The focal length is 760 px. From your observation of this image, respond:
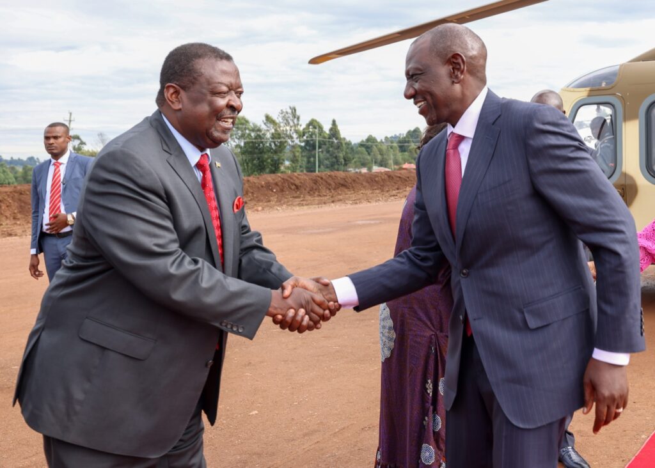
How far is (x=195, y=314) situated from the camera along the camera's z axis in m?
3.09

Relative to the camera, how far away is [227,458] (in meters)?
4.90

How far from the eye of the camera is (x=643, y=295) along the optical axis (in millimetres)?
9945

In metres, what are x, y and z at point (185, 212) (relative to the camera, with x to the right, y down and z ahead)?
(-0.58, -0.09, 3.11)

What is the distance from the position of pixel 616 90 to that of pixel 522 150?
26.3 ft

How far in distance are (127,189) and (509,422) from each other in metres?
1.69

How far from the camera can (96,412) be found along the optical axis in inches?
117

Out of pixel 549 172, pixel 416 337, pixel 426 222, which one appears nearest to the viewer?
pixel 549 172

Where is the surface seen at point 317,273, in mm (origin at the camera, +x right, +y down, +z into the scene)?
(-154, 620, 11727)

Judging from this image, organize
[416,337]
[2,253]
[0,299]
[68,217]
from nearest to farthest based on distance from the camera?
[416,337]
[68,217]
[0,299]
[2,253]

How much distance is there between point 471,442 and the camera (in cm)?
292

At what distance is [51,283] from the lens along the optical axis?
3176mm

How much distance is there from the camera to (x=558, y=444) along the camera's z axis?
2.81 meters

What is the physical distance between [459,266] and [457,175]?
1.18ft

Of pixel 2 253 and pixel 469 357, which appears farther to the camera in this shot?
pixel 2 253

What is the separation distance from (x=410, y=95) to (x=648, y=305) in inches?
299

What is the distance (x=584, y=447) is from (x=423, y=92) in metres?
3.11

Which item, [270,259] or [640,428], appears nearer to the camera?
[270,259]

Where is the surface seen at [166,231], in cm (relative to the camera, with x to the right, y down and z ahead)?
(-65, -1, 304)

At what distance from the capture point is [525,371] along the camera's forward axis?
107 inches

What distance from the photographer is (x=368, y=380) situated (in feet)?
21.0

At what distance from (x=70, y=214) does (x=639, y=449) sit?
5444 mm

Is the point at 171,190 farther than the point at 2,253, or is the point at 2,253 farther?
the point at 2,253
